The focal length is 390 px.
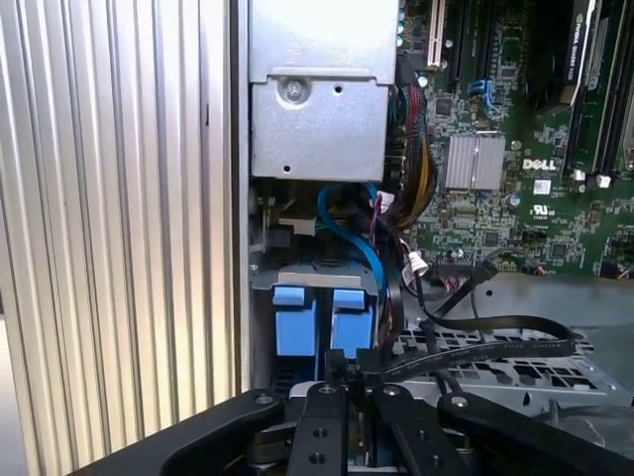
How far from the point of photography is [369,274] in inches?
9.27

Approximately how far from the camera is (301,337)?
21.5 centimetres

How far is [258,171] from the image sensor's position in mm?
187

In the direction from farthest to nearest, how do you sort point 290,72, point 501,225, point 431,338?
point 501,225
point 431,338
point 290,72

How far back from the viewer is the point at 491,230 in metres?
0.331

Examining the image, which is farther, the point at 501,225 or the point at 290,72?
the point at 501,225

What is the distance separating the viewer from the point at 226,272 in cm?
37.5

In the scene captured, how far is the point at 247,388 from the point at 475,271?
20.9cm

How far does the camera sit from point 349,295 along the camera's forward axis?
20.8 cm

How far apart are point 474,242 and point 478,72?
0.444ft

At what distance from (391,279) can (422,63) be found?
171 millimetres

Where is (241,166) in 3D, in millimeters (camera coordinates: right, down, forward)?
(-36, -36, 183)

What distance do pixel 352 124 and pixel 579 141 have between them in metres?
0.223

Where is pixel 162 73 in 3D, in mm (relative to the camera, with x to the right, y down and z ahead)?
(-136, -147, 340)

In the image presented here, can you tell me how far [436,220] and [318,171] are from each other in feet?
0.585

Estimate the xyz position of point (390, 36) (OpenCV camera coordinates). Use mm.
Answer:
(32, -90, 170)

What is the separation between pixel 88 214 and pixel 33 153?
0.074m

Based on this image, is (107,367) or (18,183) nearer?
(18,183)

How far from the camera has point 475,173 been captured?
31.4 cm

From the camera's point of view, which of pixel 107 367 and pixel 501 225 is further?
pixel 107 367

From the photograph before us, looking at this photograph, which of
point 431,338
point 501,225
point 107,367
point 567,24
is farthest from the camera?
point 107,367

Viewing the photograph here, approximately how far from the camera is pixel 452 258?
33.8 cm

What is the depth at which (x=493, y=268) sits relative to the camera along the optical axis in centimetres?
31.2
